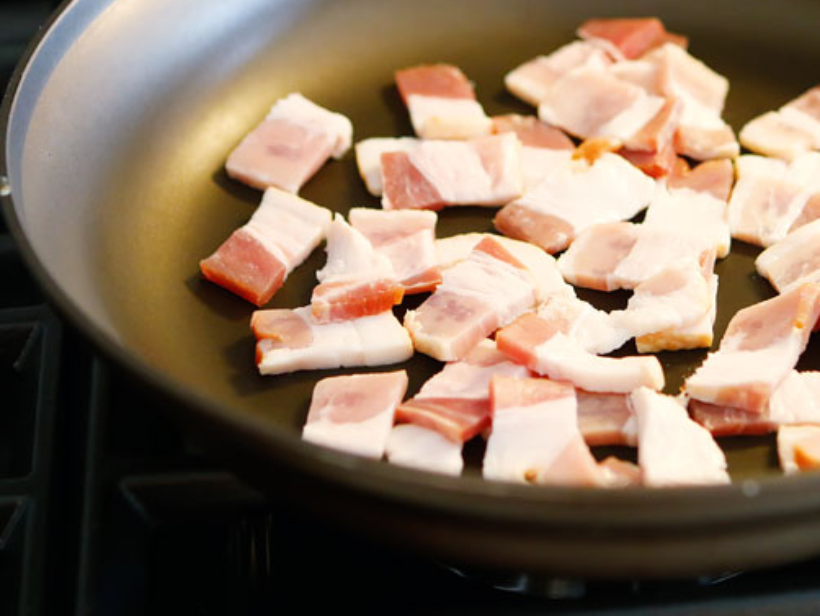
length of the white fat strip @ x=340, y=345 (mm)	37
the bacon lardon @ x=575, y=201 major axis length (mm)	42
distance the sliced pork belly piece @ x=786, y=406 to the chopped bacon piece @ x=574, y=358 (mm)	50
